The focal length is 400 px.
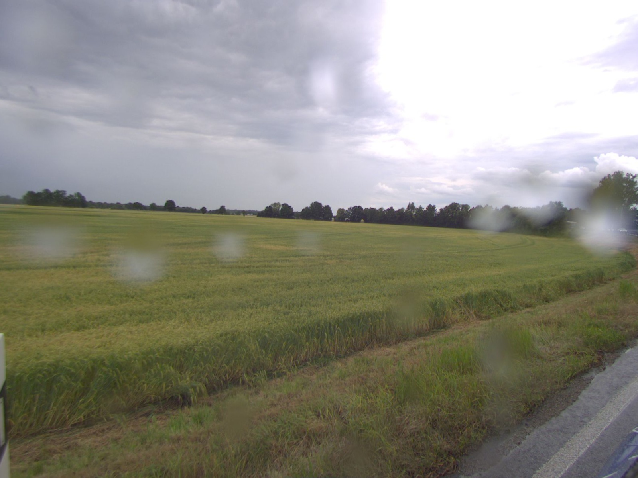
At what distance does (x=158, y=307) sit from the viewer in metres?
9.33

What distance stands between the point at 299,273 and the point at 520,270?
11920 millimetres

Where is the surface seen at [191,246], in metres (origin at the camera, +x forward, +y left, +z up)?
(28.02, 8.92, -0.53)

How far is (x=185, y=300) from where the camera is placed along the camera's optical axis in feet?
32.2

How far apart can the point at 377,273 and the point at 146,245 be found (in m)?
17.7

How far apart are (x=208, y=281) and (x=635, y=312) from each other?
10.8 metres

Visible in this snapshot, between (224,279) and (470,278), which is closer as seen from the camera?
(224,279)

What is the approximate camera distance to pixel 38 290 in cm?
1042

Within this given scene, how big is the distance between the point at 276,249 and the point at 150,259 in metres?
9.93

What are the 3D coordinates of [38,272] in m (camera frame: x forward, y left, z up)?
(13.68, 9.51, -1.08)

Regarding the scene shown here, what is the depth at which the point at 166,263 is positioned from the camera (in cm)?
1775

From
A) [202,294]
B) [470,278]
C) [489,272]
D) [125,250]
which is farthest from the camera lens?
[125,250]

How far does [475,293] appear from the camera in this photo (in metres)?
11.2

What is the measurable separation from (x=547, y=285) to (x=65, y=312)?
15883 mm

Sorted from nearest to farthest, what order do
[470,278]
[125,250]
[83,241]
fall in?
[470,278] → [125,250] → [83,241]

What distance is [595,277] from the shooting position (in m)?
19.0

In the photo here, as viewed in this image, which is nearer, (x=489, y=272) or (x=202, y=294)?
(x=202, y=294)

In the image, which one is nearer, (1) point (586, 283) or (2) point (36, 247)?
(1) point (586, 283)

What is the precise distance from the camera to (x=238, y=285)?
1221 centimetres

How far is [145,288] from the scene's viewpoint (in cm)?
1116

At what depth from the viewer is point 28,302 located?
9.18 meters

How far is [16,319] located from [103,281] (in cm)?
447

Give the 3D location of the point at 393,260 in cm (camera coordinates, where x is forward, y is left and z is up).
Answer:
(2401, -454, -125)
